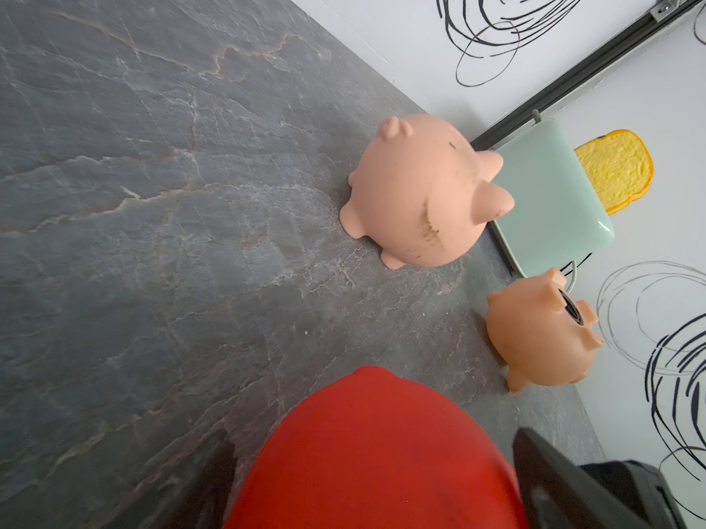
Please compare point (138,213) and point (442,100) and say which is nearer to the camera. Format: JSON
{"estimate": "point (138,213)"}
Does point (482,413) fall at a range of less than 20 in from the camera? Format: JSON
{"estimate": true}
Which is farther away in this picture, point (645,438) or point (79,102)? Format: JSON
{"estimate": "point (645,438)"}
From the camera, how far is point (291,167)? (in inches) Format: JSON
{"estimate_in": 9.0}
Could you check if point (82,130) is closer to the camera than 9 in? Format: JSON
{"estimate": true}
